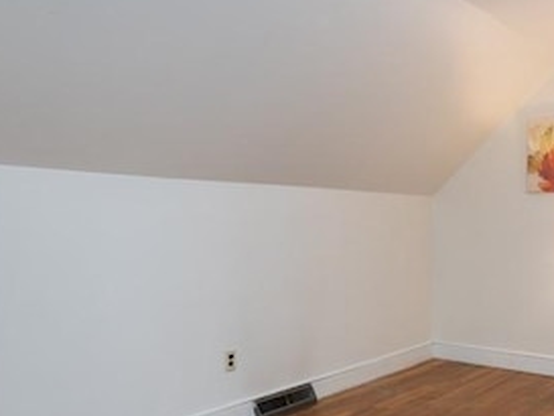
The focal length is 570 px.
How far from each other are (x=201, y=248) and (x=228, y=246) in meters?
0.18

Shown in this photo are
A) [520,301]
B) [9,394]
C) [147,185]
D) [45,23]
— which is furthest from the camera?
[520,301]

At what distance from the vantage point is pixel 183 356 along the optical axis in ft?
9.92

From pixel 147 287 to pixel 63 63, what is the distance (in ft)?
3.76

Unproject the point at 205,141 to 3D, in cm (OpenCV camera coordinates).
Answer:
(-33, -32, 289)

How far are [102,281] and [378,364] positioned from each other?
230 cm

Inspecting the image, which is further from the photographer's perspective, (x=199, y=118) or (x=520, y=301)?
(x=520, y=301)

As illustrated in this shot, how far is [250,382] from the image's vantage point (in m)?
3.34

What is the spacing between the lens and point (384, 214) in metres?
4.38

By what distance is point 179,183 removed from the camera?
3063 mm

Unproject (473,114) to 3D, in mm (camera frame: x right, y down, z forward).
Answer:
(1440, -672, 4044)

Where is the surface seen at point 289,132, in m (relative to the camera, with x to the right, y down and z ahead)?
(0.08, -0.40, 3.15)

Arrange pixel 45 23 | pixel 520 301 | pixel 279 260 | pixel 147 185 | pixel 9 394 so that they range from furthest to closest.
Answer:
pixel 520 301, pixel 279 260, pixel 147 185, pixel 9 394, pixel 45 23

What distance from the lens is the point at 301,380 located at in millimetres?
3642

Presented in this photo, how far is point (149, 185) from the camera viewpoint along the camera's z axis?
2942mm

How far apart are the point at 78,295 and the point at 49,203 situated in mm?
417

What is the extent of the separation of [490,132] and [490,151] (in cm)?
15

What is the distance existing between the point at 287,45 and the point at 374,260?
211cm

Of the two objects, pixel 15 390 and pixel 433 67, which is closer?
pixel 15 390

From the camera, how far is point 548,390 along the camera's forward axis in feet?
12.1

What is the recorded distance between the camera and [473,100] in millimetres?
3880

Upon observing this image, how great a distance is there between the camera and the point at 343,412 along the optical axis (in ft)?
11.2

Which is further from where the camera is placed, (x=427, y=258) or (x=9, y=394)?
(x=427, y=258)
